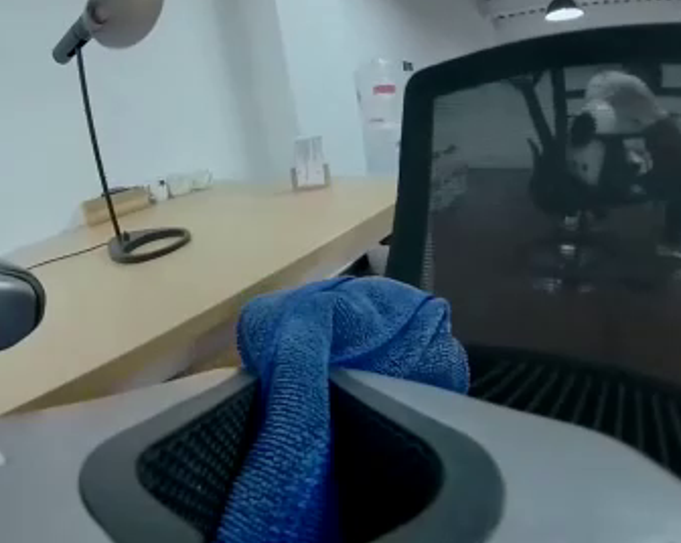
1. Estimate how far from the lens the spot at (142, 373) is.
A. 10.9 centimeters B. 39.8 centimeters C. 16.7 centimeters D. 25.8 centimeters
D. 25.8 centimeters
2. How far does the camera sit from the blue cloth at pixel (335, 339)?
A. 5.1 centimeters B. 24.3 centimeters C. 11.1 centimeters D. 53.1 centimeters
C. 11.1 centimeters
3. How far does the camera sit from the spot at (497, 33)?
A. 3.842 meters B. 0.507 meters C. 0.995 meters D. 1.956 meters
A. 3.842 meters
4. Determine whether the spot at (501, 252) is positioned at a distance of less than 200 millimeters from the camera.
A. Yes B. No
B. No
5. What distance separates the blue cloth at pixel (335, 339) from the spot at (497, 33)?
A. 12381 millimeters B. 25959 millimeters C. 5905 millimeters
C. 5905 millimeters
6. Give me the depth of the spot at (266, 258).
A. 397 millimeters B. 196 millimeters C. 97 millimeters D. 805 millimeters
A. 397 millimeters
